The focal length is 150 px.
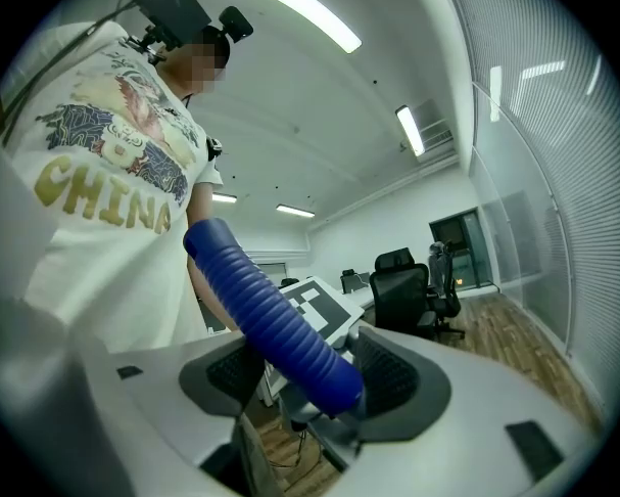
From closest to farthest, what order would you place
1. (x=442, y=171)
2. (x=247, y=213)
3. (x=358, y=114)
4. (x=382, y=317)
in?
(x=382, y=317) → (x=358, y=114) → (x=442, y=171) → (x=247, y=213)

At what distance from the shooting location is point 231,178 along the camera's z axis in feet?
10.83

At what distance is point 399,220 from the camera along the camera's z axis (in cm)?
383.3

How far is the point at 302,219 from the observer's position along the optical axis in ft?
20.01

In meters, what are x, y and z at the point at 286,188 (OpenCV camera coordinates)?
(-0.656, -1.681, 4.163)

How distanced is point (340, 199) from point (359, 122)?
8.696 feet

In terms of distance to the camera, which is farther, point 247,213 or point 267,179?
point 247,213

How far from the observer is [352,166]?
373.0cm

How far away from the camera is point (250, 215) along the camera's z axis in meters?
4.86

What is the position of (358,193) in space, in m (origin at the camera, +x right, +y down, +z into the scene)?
(1.497, -1.711, 4.582)

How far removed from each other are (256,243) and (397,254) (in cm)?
430.0

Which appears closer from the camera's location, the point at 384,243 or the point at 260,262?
the point at 384,243

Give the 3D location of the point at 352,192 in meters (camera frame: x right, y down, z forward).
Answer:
(1.371, -1.785, 4.711)

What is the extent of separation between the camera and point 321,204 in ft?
17.43

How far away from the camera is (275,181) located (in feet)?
12.44

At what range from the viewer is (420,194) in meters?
3.42

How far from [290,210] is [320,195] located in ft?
4.18

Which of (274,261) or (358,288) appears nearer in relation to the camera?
(358,288)

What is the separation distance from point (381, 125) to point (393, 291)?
10.904ft

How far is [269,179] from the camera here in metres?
3.67

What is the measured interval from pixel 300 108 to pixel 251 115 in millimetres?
831

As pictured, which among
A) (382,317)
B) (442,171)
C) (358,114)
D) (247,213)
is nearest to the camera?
(382,317)

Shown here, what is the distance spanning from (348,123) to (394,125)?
105.4 centimetres
